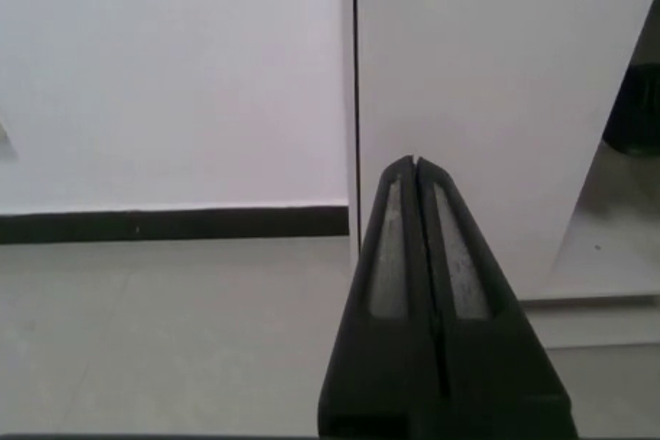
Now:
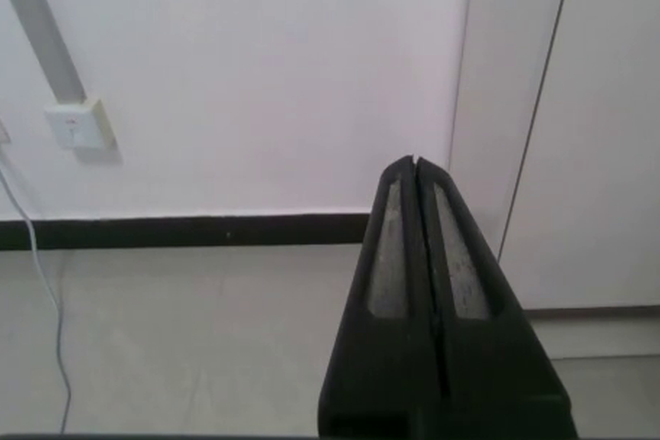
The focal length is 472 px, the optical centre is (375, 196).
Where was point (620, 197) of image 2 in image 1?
[467, 190]
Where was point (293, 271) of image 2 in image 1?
[194, 265]
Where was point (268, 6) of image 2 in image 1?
[138, 0]
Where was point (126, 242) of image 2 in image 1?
[28, 237]
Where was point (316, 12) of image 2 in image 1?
[187, 6]
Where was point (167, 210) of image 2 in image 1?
[66, 205]
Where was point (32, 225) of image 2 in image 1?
out of view
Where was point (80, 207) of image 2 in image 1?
out of view
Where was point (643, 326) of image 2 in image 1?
[540, 319]
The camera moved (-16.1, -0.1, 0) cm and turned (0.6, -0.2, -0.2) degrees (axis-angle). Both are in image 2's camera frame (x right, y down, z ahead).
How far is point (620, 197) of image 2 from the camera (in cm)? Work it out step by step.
Same point in image 1: (467, 190)
Lens distortion: small
Corrected for the turn = (467, 190) rotated by (-0.6, 0.2, 0.2) degrees = (469, 195)
Disparity in x = 469 − 620 = -151 px
Pixels from centre = 469 − 375 = 94 px
Depth = (focal length × move right − pixels from centre × move ahead) ÷ disparity = (472 × (-16.1) − 94 × 0) ÷ (-151) = (-7599.2 − 0) ÷ (-151) = -7599.2 ÷ (-151) = 50.3 cm
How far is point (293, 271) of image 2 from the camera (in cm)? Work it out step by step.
Same point in image 1: (194, 265)
Lens distortion: small
Corrected for the turn = (194, 265) rotated by (-0.6, 0.2, 0.2) degrees = (195, 269)
Disparity in x = 195 − 293 = -98 px
Pixels from centre = 195 − 375 = -180 px
Depth = (focal length × move right − pixels from centre × move ahead) ÷ disparity = (472 × (-16.1) − (-180) × 0) ÷ (-98) = (-7599.2 − 0) ÷ (-98) = -7599.2 ÷ (-98) = 77.5 cm
